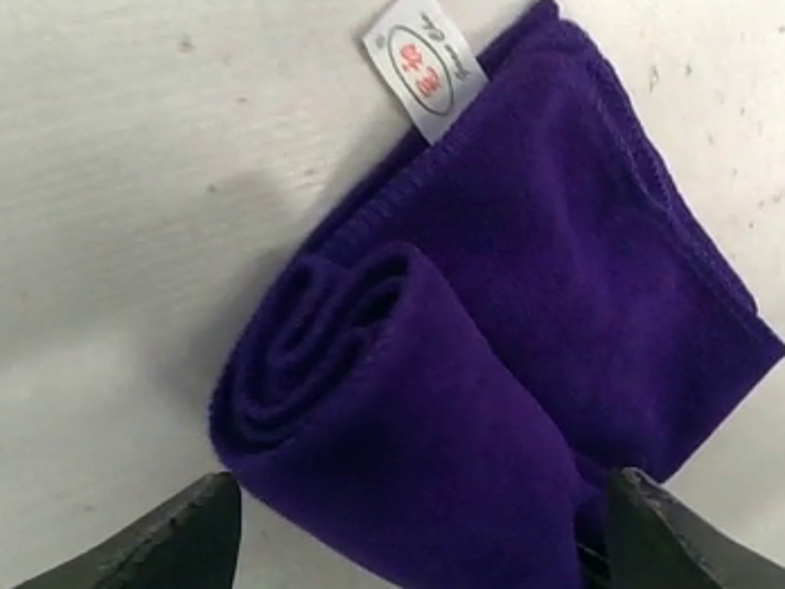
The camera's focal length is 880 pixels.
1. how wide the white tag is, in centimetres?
3.1
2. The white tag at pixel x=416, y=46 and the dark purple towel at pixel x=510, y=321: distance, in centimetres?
7.3
